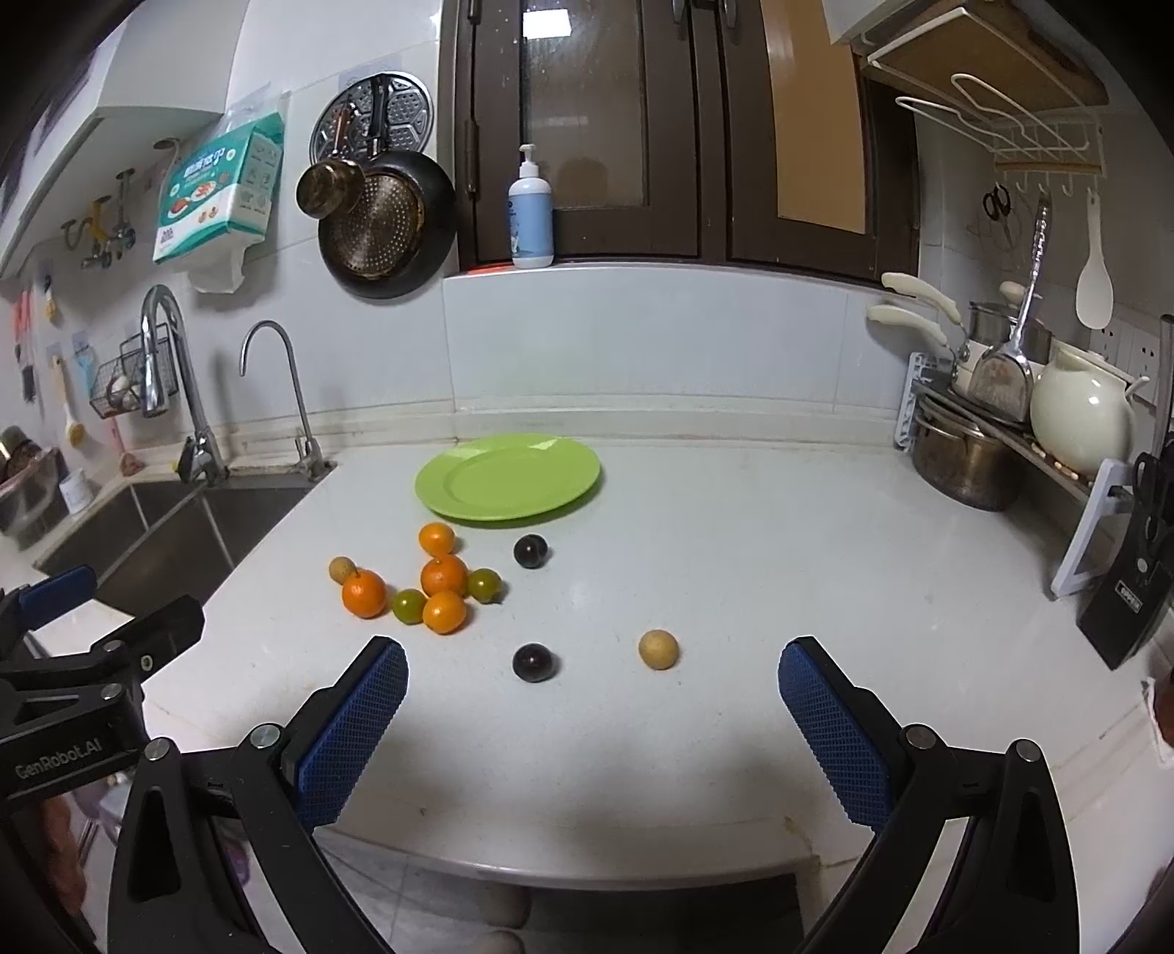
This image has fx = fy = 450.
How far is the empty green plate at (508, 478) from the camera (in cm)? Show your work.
Actual size ≈ 22.0 cm
Edges: (413, 483), (601, 475)
Size in the image = √((601 − 413)² + (483 − 475)²) = 188 px
Depth = focal length × actual size / size in the image = 450 × 22.0 / 188 = 52.7 cm
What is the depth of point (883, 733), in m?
0.065
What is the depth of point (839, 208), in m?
0.521
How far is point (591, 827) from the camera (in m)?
0.196
